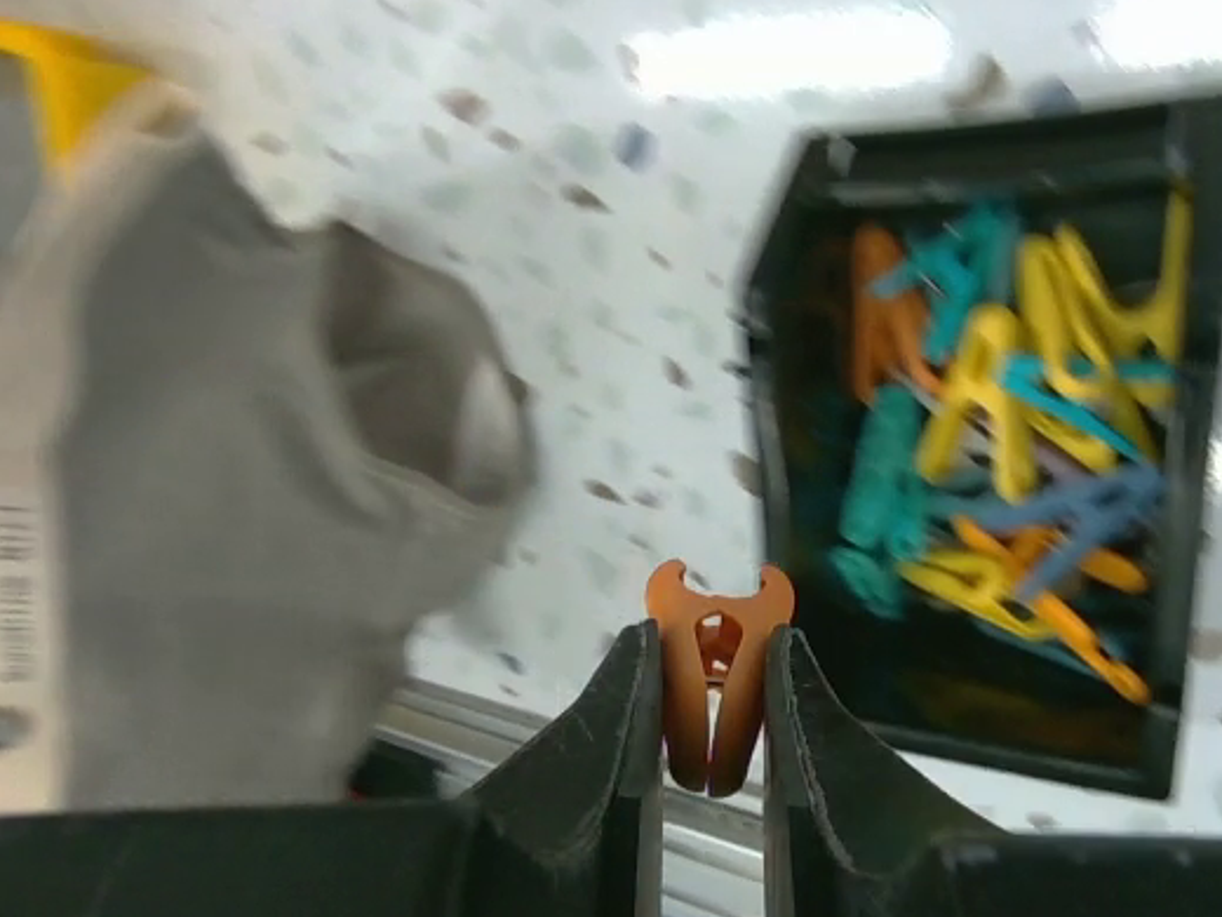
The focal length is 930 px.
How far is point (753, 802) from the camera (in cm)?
42.6
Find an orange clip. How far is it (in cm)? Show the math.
Position in the image: (889, 325)
Edge pixels: (853, 316), (927, 305)
Apparent span = √((927 - 853)² + (316 - 305)²) = 75 px
Actual span ≈ 2.5 cm
Depth = focal length × actual span / apparent span = 930 × 2.5 / 75 = 31.0 cm
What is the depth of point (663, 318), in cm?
35.7
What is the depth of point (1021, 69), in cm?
27.3
